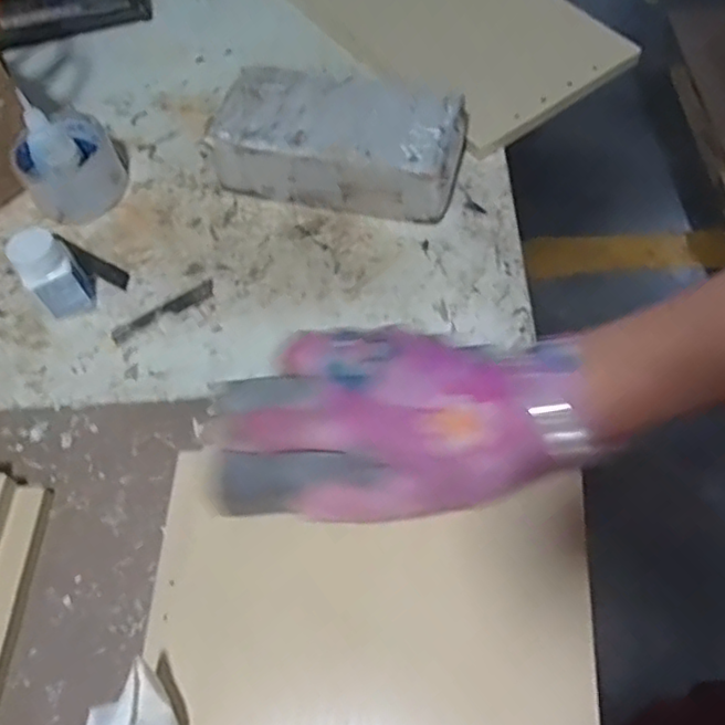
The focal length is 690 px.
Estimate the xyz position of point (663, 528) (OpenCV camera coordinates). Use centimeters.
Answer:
(60.8, 33.6, 139.9)

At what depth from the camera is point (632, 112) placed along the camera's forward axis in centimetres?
186.2

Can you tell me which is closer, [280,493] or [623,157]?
[280,493]

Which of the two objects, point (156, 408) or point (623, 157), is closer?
point (156, 408)

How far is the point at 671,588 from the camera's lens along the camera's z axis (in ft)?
4.573

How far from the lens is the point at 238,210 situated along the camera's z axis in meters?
0.620

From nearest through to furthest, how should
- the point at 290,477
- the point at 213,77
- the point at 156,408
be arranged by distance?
the point at 290,477
the point at 156,408
the point at 213,77

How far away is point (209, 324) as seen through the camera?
560 mm

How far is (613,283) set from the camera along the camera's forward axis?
1631 millimetres

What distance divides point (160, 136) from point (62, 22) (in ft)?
0.692

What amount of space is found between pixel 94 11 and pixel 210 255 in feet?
1.218

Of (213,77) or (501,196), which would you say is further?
(213,77)

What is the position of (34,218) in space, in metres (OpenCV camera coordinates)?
(-0.304, -0.134, 0.643)

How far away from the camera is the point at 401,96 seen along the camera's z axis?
577 mm

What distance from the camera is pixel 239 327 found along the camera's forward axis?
0.553m

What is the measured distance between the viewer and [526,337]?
529 mm

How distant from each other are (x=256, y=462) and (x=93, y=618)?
0.199 meters

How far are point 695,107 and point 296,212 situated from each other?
157.7 centimetres

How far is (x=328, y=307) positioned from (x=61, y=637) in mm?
295

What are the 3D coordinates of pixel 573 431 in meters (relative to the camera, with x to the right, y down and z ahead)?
(0.089, 0.029, 0.294)

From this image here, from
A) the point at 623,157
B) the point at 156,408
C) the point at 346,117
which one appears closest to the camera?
the point at 156,408

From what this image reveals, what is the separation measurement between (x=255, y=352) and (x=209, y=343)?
41 millimetres

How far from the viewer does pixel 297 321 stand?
0.551m
